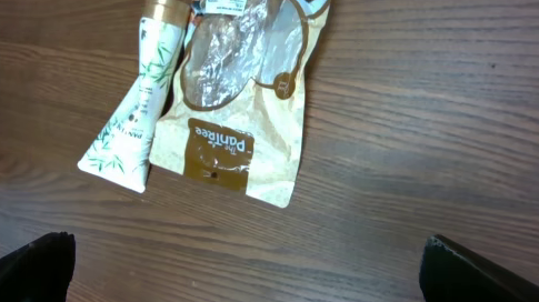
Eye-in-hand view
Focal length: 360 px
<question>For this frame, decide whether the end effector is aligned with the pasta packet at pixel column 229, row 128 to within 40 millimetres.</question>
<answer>No</answer>
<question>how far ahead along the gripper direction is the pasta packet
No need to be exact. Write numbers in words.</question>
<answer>Two hundred thirty-eight millimetres</answer>
